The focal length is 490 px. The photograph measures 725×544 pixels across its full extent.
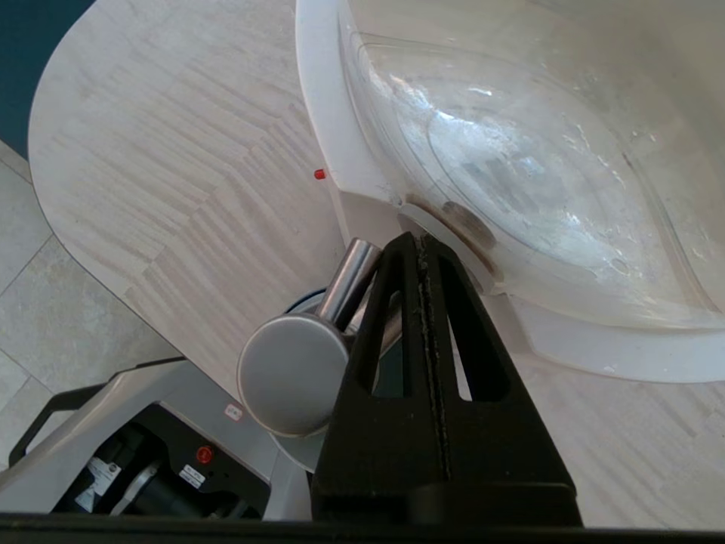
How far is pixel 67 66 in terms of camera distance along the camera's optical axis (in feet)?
1.374

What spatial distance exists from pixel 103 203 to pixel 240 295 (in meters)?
0.144

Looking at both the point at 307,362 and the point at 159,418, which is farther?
the point at 159,418

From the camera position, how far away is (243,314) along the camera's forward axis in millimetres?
368

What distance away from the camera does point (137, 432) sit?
0.928m

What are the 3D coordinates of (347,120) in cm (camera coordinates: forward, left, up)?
(15.2, 0.5, 4.7)

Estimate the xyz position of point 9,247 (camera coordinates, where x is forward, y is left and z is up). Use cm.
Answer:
(125.5, 91.7, 6.4)

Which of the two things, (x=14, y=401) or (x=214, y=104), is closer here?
(x=214, y=104)

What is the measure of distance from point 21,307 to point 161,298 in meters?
1.103

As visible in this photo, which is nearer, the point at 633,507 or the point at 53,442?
the point at 633,507

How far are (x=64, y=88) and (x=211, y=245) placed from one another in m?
0.199

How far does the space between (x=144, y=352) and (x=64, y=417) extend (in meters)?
0.242

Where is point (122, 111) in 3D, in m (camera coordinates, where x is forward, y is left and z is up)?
(0.407, 0.201, 0.135)

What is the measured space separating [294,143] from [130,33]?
181mm

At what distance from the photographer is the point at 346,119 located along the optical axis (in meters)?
0.152

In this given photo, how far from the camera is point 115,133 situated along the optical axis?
0.405 metres

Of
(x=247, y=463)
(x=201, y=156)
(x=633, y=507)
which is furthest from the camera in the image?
(x=247, y=463)

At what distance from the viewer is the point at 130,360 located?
1170mm

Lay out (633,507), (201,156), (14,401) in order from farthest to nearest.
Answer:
(14,401)
(201,156)
(633,507)

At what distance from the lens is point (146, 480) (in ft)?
3.018

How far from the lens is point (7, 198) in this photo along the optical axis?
1.278 metres

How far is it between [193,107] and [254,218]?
110 millimetres

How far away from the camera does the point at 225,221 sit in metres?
0.380
